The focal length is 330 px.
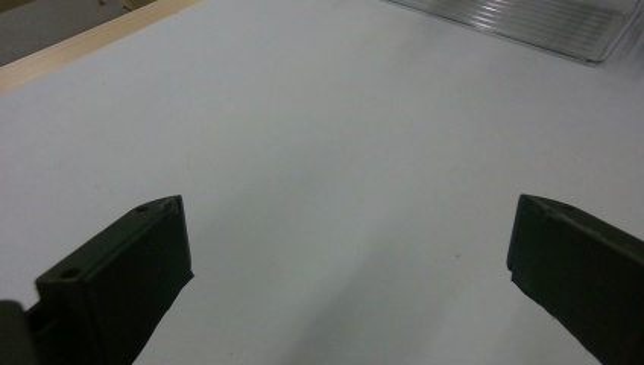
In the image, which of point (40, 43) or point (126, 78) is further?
point (40, 43)

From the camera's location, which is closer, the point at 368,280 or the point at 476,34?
the point at 368,280

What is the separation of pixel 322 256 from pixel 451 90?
16.8cm

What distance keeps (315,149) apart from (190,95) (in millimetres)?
119

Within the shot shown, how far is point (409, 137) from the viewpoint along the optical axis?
0.224m

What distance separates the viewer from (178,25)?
33.3 cm

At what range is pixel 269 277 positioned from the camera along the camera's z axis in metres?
0.168

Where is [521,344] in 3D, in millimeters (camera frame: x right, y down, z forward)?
(89, 72, 144)

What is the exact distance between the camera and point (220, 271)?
17.1cm

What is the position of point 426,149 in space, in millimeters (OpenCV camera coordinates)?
(70, -21, 216)

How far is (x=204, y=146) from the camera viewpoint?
0.226m

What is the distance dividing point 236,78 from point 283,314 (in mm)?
196

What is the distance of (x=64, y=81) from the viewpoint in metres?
0.282

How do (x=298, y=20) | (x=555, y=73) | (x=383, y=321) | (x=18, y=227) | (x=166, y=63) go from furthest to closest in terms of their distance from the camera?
(x=298, y=20) → (x=166, y=63) → (x=555, y=73) → (x=18, y=227) → (x=383, y=321)

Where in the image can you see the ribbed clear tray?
(532, 23)

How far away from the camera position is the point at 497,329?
149 mm

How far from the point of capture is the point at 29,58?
0.346m

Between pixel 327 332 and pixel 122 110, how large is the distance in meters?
0.226
